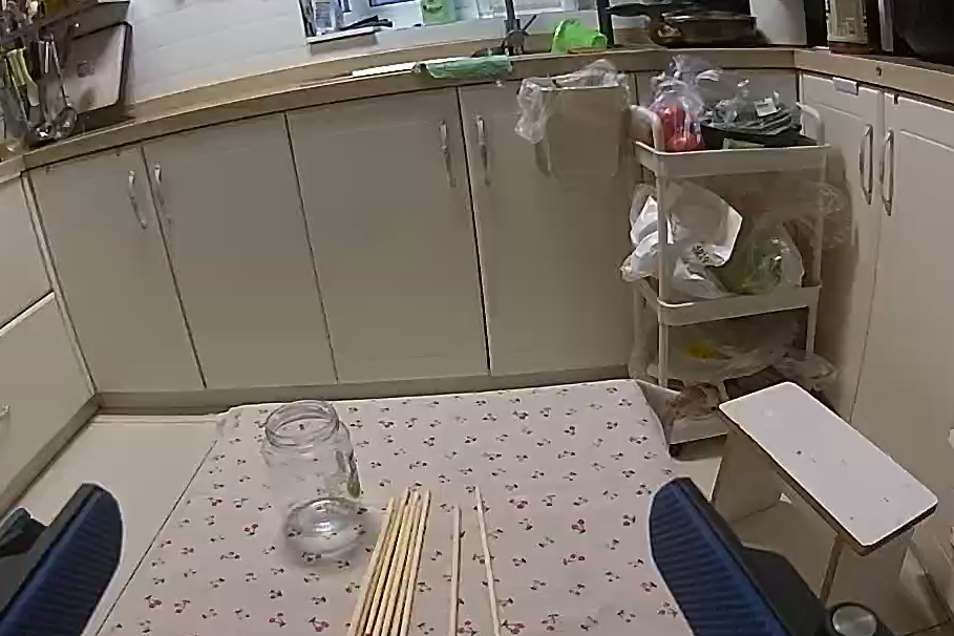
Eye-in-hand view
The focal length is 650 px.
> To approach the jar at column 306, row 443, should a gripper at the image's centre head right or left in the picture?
left
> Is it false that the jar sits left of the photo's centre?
no
